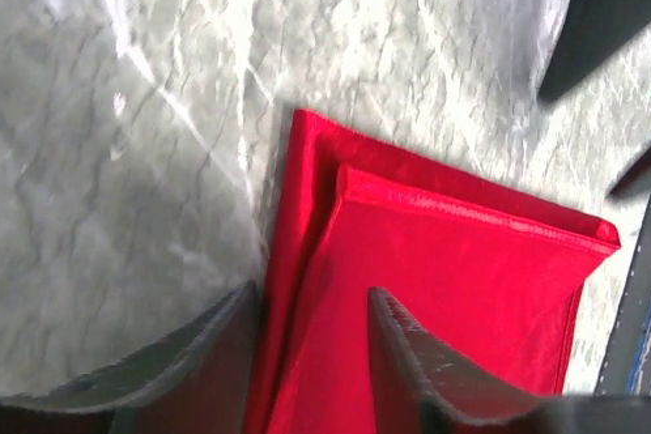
Input: Does the TCP fall short of the cloth near (483, 259) after 1 inch along its heading? Write 1 for yes and 0 for no.
Output: 1
